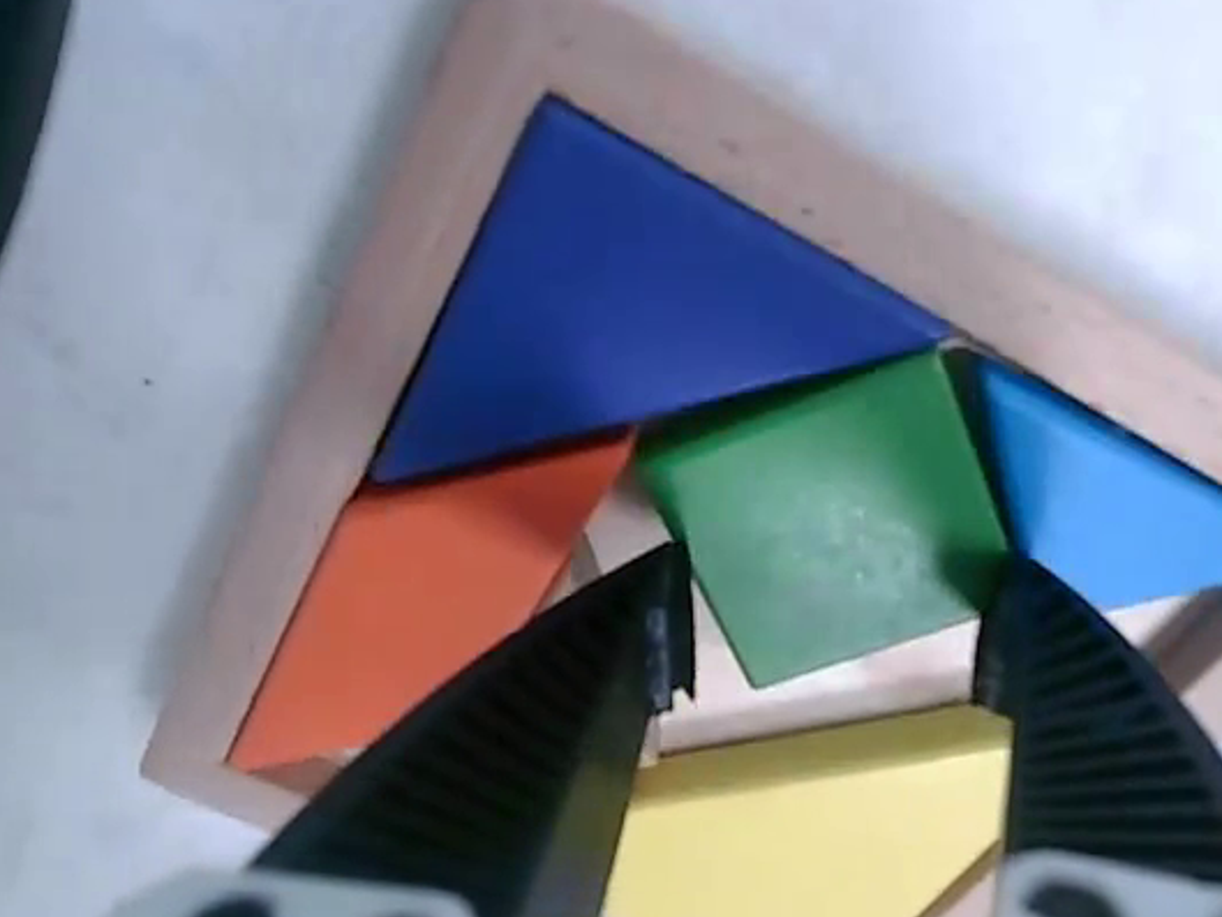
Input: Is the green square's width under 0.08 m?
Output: Yes.
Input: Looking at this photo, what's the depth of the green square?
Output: Roughly 0.126 m.
